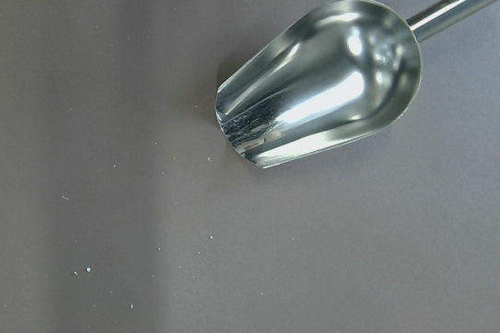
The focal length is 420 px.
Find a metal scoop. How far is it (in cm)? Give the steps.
Location: (338, 75)
Endpoints: (344, 1), (385, 126)
Size in the image = sqrt((385 - 344)^2 + (126 - 1)^2) = 132 px
Physical size: about 9.2 cm
Depth = focal length * physical size / size in the image = 420 * 9.2 / 132 = 29.3 cm
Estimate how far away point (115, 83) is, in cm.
33.3
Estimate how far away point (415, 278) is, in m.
0.338
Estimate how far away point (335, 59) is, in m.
0.306
